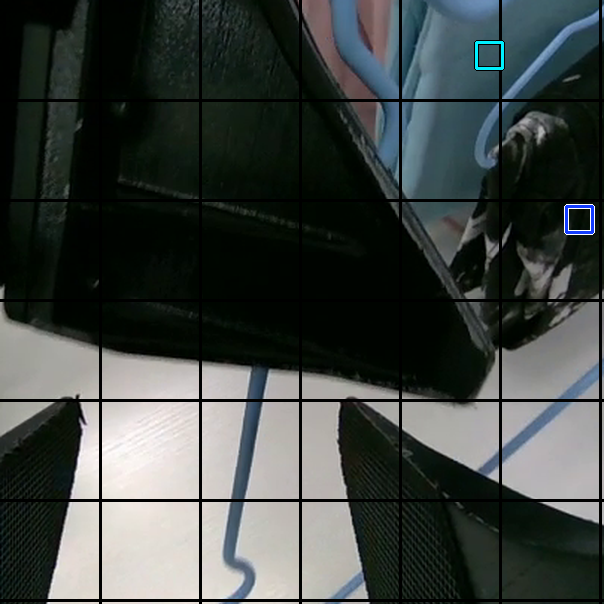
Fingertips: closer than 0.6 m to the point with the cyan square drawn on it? Yes.
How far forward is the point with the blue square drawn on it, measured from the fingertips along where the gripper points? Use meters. About 0.146 m.
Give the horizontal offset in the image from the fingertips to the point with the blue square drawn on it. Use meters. 0.183 m right.
